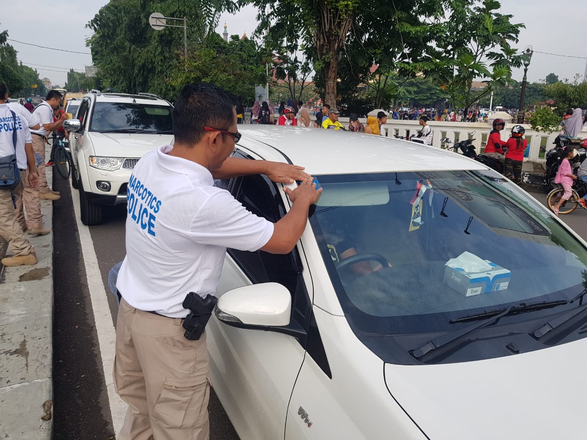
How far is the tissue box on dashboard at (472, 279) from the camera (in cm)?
187.2
